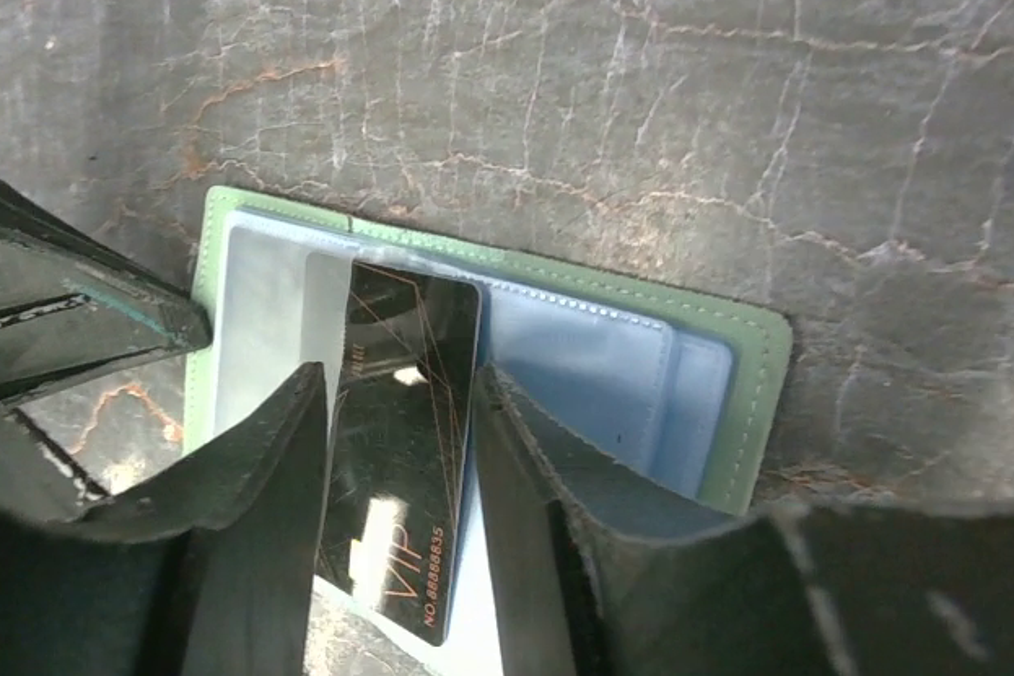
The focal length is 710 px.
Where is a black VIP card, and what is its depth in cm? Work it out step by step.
Position in the image: (399, 432)
Edges: (381, 613), (417, 273)
Span in pixels = √((417 − 381)² + (613 − 273)²) = 342 px
True span ≈ 8.4 cm
Distance from the camera = focal length × true span / span in pixels = 710 × 8.4 / 342 = 17.4 cm
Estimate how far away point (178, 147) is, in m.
0.228
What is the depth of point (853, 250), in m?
0.114
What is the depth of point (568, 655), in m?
0.064
